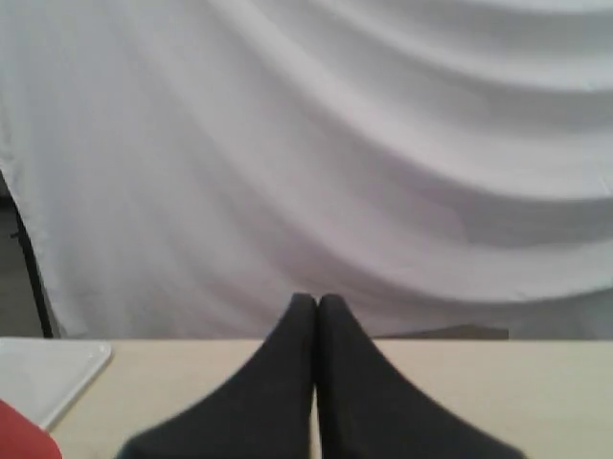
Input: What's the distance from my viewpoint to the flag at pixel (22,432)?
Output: Around 33.6 centimetres
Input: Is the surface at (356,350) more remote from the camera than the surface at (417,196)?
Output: No
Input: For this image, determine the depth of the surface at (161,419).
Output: Around 53.6 centimetres
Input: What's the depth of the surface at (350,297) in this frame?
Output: Around 129.2 centimetres
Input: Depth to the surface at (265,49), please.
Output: Around 104.7 centimetres
